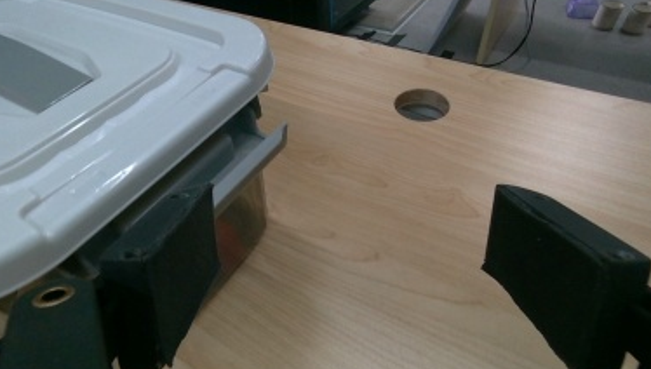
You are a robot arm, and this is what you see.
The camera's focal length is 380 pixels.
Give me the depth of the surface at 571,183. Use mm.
272 millimeters
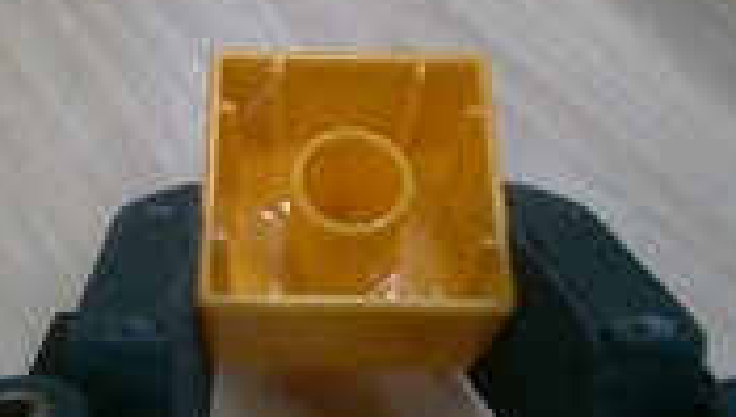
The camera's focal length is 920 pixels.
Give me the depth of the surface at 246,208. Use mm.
105 millimeters
